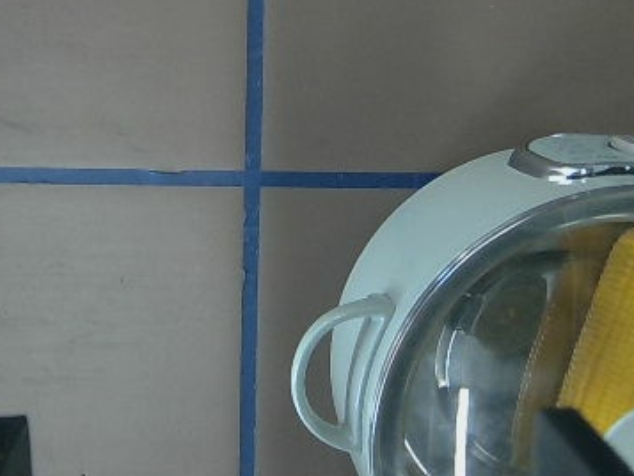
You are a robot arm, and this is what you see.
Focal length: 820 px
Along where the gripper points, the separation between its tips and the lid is 24.8 cm.
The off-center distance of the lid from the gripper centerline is 19.3 cm to the right.
